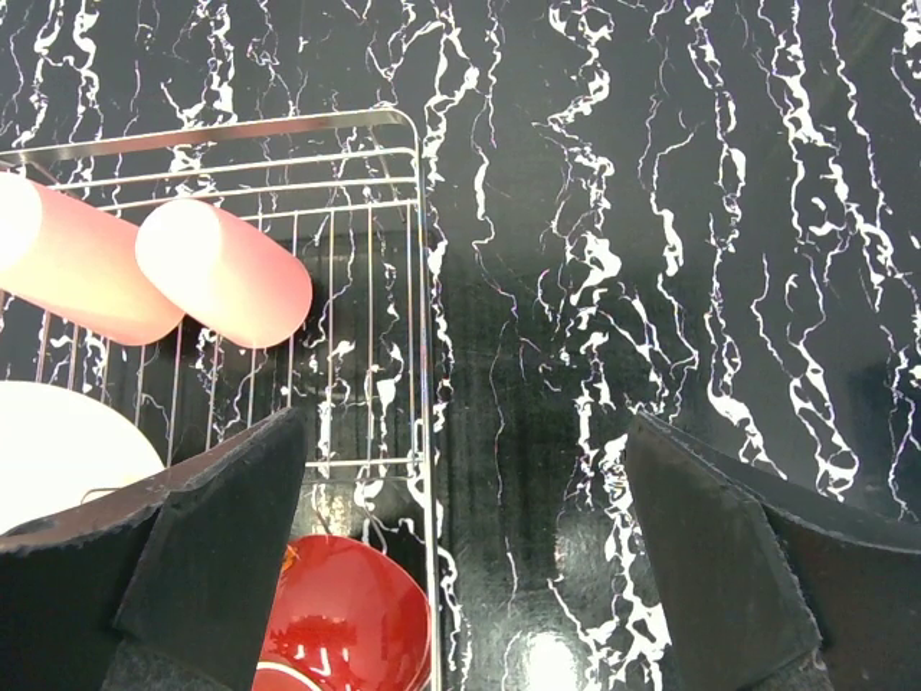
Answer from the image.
Which of the two, the rack at (353, 367) or the red bowl at (350, 612), is closer to the gripper's fingertips right now?
1) the rack
2) the red bowl

2

When the salmon-pink tumbler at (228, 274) is moved to the red bowl at (350, 612), is the motion up or down in the image?
1) down
2) up

1

If we drive the gripper forward 0.076 m, do the fingertips stop short of the point where they'd be even with the salmon-pink tumbler?
1) No
2) Yes

2

Gripper needs to line up with the salmon-pink tumbler. Right or left?
1) right
2) left

2

